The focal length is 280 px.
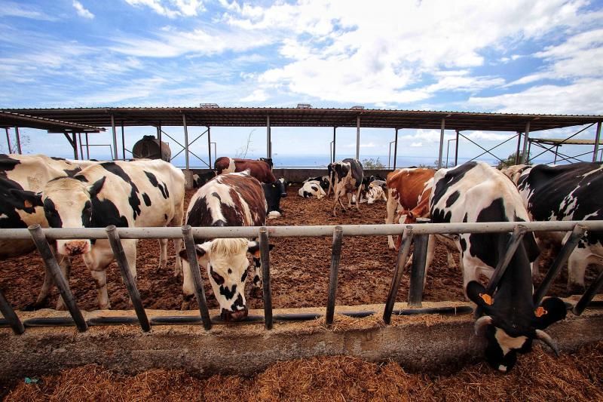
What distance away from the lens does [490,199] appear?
2.62 m

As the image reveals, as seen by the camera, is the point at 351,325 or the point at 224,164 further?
the point at 224,164

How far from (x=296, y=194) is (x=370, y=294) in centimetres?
1019

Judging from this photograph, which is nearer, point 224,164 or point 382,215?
point 382,215

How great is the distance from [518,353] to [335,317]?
1367 millimetres

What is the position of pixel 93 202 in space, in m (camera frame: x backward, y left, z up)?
(-3.07, 2.30, -0.02)

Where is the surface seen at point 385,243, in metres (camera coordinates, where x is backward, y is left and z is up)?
(-5.88, -1.78, -0.90)

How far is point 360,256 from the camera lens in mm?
5082

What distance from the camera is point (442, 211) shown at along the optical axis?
11.2ft

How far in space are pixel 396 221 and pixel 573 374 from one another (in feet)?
17.7

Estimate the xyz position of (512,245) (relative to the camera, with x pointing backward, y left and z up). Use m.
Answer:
(-2.11, -1.61, -0.34)

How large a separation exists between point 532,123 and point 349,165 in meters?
13.9

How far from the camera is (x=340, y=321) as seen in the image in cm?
241

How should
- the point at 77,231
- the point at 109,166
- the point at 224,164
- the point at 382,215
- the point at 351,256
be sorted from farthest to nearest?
the point at 224,164 → the point at 382,215 → the point at 351,256 → the point at 109,166 → the point at 77,231

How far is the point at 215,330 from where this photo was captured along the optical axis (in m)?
2.32

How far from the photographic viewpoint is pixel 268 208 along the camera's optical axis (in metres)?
8.76

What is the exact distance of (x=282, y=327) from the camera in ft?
7.78

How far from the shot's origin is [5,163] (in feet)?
11.9

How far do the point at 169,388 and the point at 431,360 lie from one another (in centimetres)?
219

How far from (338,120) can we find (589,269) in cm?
1273

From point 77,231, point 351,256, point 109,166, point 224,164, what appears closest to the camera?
point 77,231

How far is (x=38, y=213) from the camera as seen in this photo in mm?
3471

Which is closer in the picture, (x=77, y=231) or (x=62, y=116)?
(x=77, y=231)
